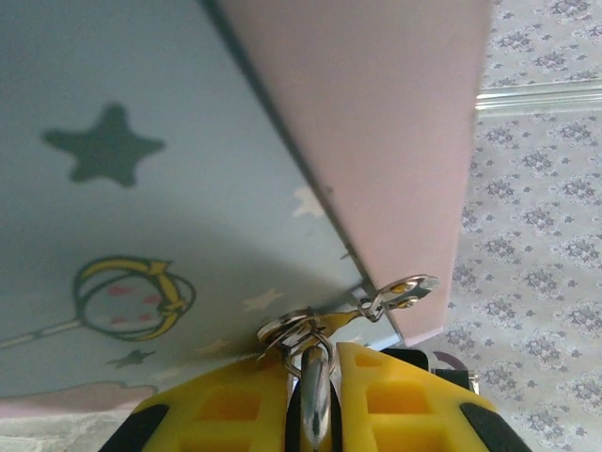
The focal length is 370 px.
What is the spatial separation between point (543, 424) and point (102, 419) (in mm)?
679

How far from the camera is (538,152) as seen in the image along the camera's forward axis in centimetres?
71.0

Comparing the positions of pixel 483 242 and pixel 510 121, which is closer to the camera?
pixel 483 242

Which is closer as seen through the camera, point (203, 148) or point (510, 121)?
point (203, 148)

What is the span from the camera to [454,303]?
679mm

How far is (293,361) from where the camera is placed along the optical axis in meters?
0.073

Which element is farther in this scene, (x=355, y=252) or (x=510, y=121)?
(x=510, y=121)

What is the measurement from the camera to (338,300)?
0.232 ft

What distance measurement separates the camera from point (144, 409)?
63 millimetres

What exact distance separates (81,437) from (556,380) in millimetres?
694

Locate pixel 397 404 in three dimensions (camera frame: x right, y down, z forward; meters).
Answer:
(0.017, 0.033, 0.068)

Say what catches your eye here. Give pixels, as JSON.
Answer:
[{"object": "pastel tin", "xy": [142, 188]}]

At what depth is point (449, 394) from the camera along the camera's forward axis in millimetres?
67

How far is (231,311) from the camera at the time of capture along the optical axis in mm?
64

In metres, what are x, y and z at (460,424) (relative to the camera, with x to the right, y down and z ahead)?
(0.025, 0.032, 0.059)

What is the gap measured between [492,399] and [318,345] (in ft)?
2.242

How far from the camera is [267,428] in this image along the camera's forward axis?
5.7 centimetres

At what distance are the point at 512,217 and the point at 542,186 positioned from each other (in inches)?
3.22
